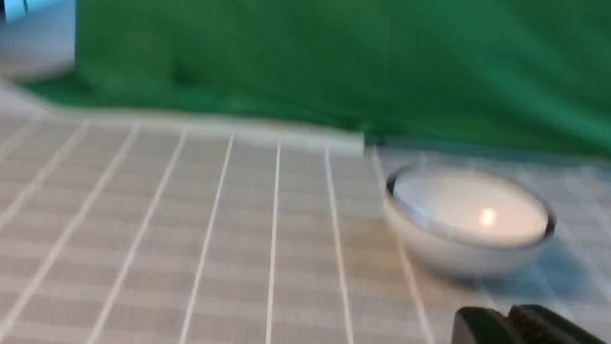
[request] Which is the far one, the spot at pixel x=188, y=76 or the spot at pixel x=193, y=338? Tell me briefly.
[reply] Farther: the spot at pixel x=188, y=76
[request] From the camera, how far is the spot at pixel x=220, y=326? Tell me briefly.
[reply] 35.2 cm from the camera.
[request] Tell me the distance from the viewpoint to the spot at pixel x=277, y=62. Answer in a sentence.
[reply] It's 65.8 cm away.
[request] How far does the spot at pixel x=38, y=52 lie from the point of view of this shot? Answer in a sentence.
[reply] It's roughly 78.8 cm from the lens.
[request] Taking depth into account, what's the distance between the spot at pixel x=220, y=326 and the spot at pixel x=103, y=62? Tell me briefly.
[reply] roughly 42.6 cm
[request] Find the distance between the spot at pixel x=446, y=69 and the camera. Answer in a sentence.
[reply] The spot at pixel x=446, y=69 sits about 64.7 cm away.
